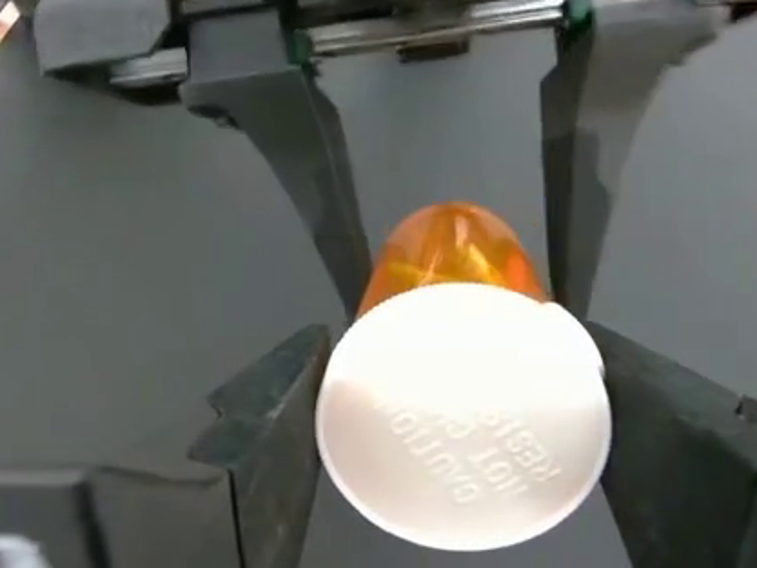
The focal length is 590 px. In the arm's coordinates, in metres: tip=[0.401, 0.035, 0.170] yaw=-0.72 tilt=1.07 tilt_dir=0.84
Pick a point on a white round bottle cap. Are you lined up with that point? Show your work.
White round bottle cap: pixel (463, 407)
Going straight down, the gripper lands at: (408, 563)
Error right in the image ≈ -0.001 m
Error up in the image ≈ -0.021 m (measured in the arm's xy plane; from this camera angle, the point appears above the landing spot)
Image right, in the arm's axes = (cos(yaw), sin(yaw)) = (cos(-0.72), sin(-0.72)) = (0.752, -0.659)
Image up, in the arm's axes = (-sin(yaw), cos(yaw)) = (0.659, 0.752)
Move = error right × image right + error up × image up = -0.001 × (0.752, -0.659) + (-0.021) × (0.659, 0.752) = (-0.015, -0.015) m
New position = tip + move = (0.401, 0.035) + (-0.015, -0.015) = (0.386, 0.020) m
Length of the move = √((-0.015)² + (-0.015)²) = 0.021 m
Lined up (within 0.02 m)? 0.021 ≥ 0.02, so no
